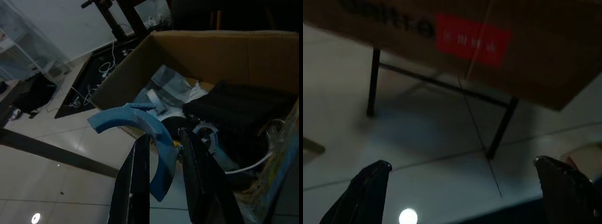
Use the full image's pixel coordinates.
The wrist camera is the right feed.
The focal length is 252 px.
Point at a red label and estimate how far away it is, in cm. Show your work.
Position in the image: (472, 40)
Endpoints: (436, 31), (506, 49)
Size in pixels = √((506 − 436)² + (49 − 31)²) = 72 px
Actual size ≈ 10.2 cm
Distance = focal length × actual size / size in pixels = 252 × 10.2 / 72 = 35.7 cm
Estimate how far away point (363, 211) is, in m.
0.08
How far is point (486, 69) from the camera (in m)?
0.39
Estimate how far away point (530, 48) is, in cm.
32.6
